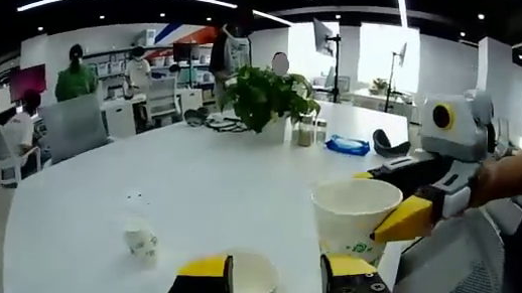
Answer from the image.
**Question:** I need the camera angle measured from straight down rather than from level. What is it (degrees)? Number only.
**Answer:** 69

